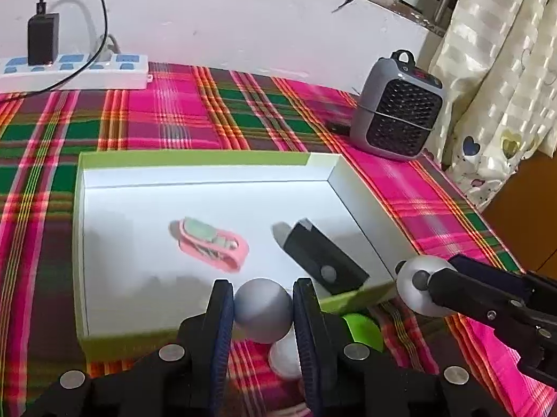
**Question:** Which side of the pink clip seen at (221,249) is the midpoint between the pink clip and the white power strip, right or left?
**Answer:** left

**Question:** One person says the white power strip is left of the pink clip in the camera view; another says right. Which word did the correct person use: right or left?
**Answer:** left

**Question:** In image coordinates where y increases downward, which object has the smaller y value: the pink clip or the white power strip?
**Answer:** the white power strip

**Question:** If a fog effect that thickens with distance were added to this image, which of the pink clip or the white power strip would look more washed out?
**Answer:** the white power strip

